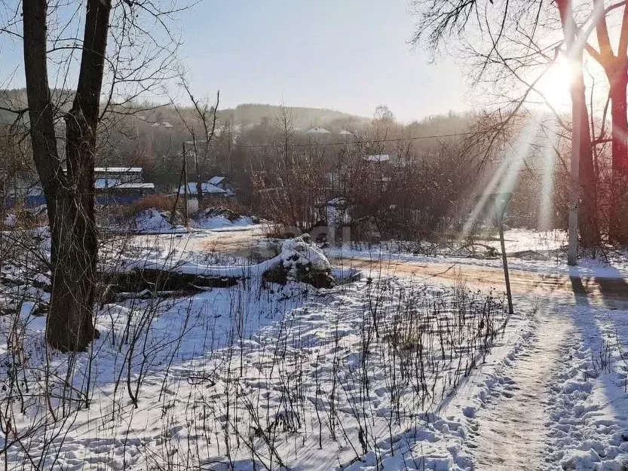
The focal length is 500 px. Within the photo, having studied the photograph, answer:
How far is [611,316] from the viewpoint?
26.0ft

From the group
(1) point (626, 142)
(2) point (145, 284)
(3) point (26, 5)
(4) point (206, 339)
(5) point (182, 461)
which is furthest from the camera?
(1) point (626, 142)

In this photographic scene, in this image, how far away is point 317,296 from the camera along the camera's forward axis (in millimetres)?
10180

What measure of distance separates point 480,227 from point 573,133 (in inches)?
445

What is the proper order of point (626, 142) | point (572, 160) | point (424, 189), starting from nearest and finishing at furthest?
point (572, 160) < point (626, 142) < point (424, 189)

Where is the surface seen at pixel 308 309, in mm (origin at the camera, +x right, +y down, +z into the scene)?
(-105, 1375, 9239)

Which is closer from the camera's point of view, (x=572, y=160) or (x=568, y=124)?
(x=572, y=160)

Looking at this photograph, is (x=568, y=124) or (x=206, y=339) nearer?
(x=206, y=339)

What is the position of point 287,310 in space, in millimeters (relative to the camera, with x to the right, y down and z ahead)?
(-493, 1379, 9157)

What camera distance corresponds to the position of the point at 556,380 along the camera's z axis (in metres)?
5.18

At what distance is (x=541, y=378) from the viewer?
5.27 metres

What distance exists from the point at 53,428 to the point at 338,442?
2.33 meters

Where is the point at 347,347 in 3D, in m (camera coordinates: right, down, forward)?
(0.44, 1.51, 6.75)

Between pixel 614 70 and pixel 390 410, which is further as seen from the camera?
pixel 614 70

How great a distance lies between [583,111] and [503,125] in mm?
2316

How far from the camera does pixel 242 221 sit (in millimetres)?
34465

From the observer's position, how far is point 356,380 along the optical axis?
212 inches

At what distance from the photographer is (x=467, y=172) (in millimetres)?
26176

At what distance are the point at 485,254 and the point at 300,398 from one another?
1313 centimetres

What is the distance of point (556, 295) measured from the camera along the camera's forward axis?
9800mm

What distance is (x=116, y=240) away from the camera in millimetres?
6709

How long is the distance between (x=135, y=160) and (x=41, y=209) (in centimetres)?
211

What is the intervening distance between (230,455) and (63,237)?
313cm
